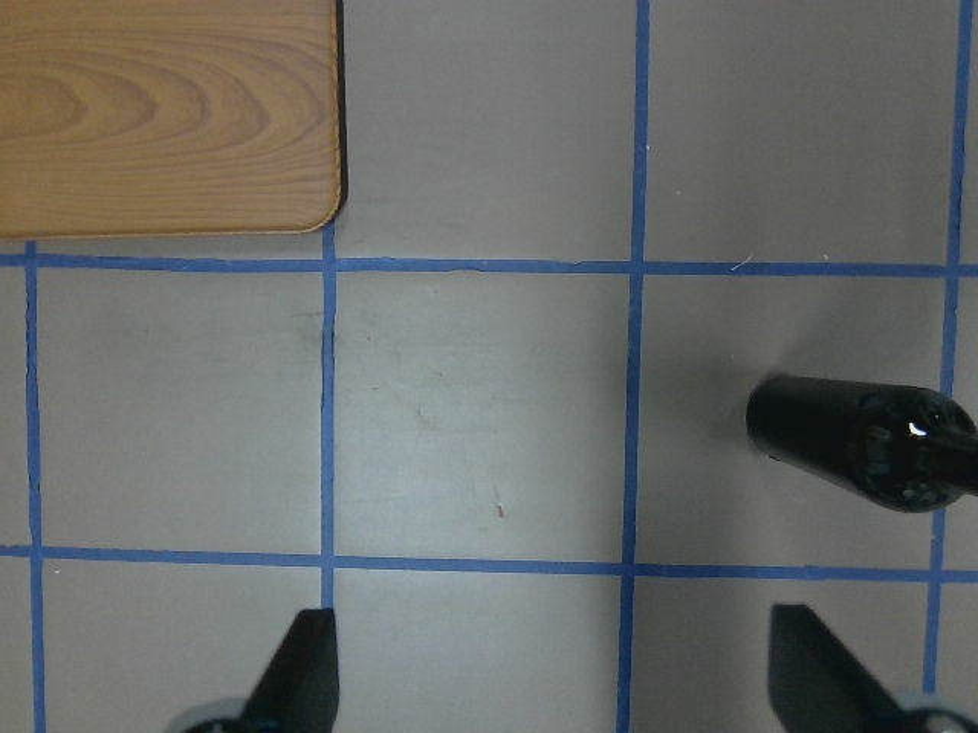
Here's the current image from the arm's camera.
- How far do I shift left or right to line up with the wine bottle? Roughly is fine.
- 20 cm right.
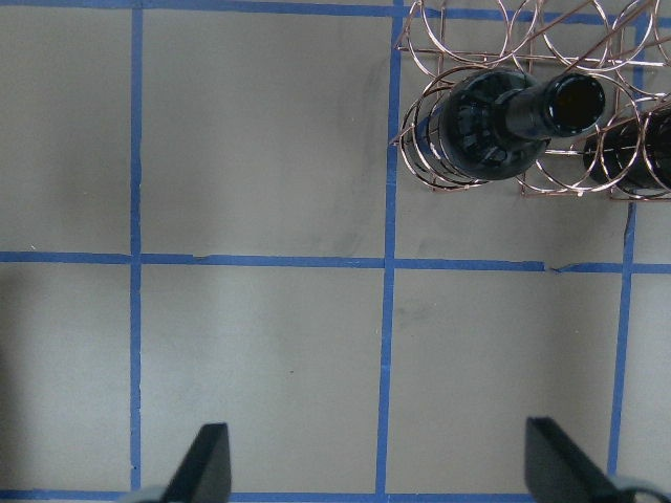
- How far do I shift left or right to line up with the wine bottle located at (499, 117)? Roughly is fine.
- 8 cm right.
